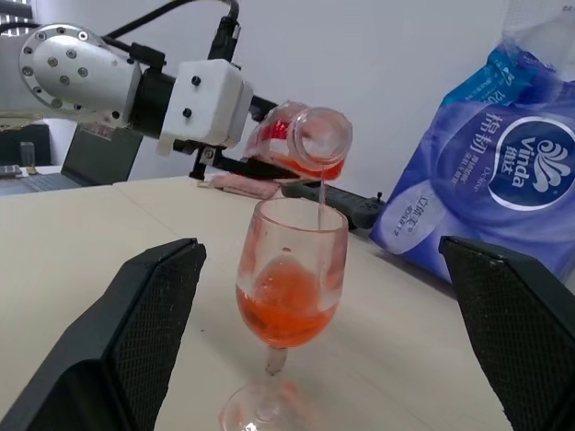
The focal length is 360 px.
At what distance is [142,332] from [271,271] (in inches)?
6.24

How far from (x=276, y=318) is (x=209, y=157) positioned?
124 millimetres

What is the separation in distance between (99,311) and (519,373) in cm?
8.1

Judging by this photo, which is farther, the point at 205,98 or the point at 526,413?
the point at 205,98

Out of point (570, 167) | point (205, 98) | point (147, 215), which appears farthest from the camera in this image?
point (147, 215)

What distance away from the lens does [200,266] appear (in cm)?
10.1

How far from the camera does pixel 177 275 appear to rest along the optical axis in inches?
3.30

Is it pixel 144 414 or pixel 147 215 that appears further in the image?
pixel 147 215

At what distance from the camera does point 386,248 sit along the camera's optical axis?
0.563 meters

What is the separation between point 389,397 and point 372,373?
1.11 inches

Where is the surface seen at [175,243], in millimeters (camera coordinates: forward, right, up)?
(92, -29, -7)

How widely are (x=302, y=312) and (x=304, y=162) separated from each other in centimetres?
9.5

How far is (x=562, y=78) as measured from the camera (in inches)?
20.42

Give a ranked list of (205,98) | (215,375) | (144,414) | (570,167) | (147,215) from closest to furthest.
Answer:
(144,414) < (205,98) < (215,375) < (570,167) < (147,215)

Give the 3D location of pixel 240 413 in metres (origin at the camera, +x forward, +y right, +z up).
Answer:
(0.280, -0.037, -0.156)

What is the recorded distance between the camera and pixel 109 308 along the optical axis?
0.212 ft

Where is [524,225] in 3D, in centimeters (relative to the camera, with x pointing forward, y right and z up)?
(45.7, 30.2, -1.2)

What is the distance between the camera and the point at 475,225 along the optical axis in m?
0.491

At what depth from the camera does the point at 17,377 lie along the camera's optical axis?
0.280 m

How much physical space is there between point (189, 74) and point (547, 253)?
0.452 meters

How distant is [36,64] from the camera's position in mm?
230

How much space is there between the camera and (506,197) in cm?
48.0

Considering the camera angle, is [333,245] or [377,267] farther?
[377,267]
